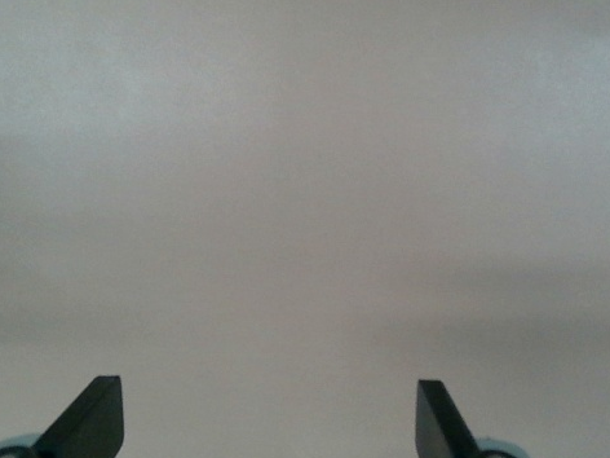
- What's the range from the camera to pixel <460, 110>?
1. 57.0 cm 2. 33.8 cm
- 1
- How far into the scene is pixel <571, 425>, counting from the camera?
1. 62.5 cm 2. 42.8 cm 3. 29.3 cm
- 1
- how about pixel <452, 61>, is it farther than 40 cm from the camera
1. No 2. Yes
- 2
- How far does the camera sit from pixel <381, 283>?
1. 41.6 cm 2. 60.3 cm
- 2
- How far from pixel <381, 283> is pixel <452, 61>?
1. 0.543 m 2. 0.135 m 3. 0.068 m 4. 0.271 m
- 4
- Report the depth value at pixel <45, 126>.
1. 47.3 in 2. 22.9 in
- 2
